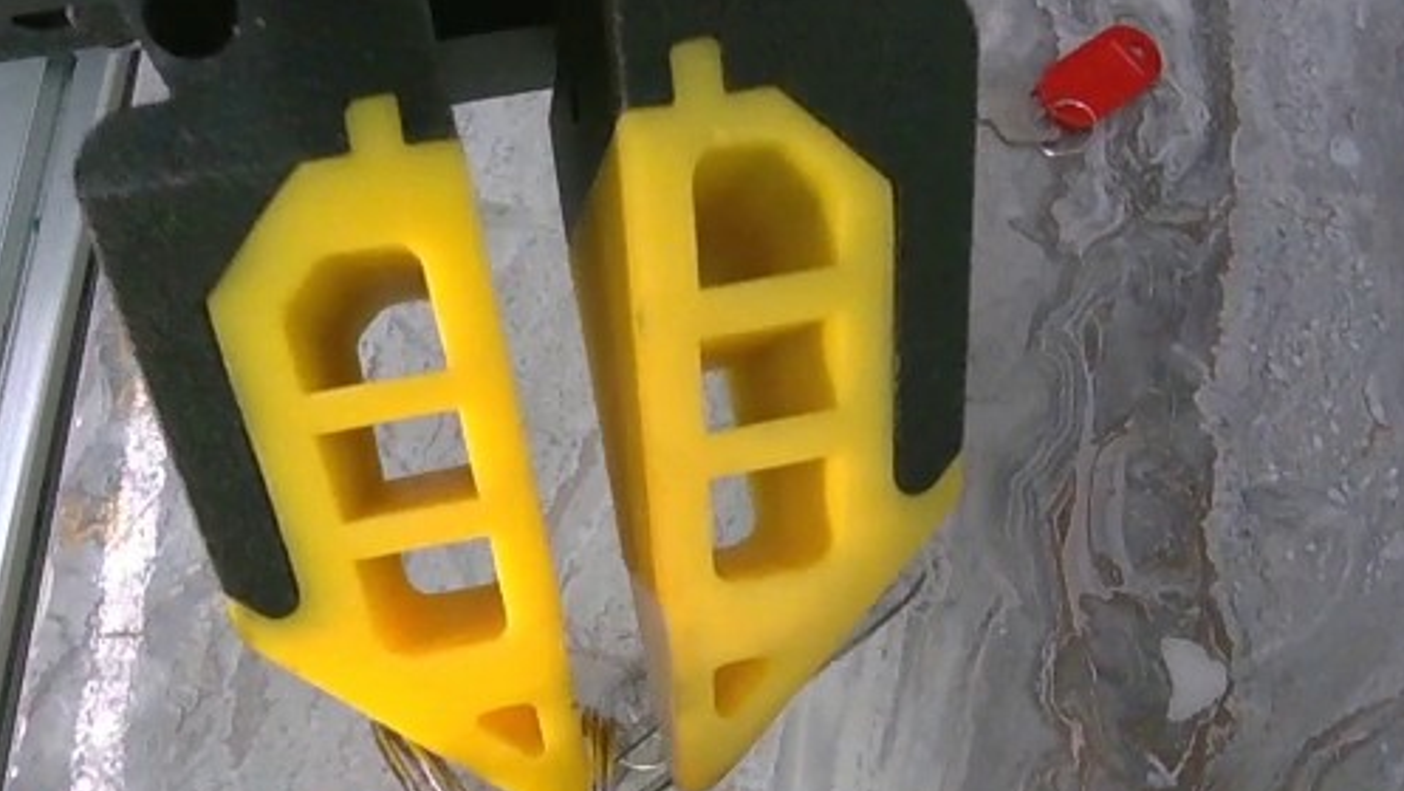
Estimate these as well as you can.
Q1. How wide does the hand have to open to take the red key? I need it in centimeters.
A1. ~2.2 cm.

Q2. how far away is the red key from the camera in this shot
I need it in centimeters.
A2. ~33.4 cm.

